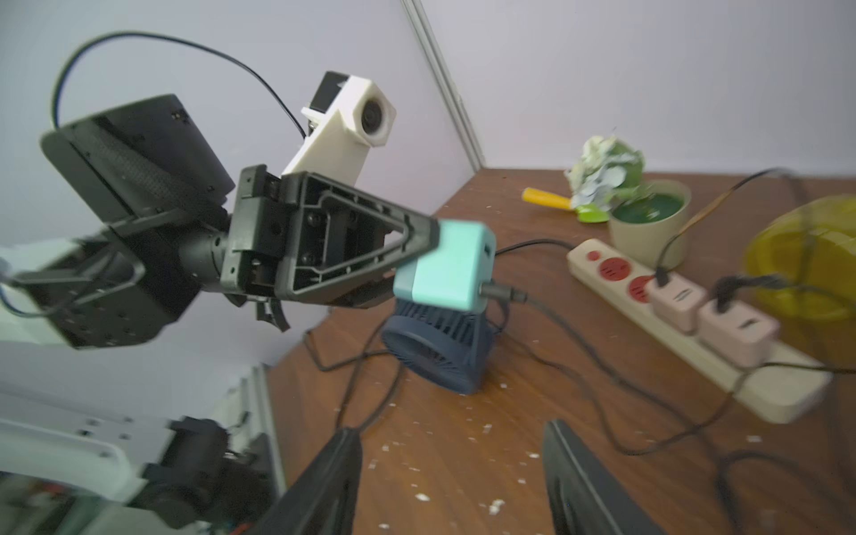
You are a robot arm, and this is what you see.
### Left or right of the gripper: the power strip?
right

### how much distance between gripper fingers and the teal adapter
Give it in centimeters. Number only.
7.8

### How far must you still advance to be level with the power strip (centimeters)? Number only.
29.6

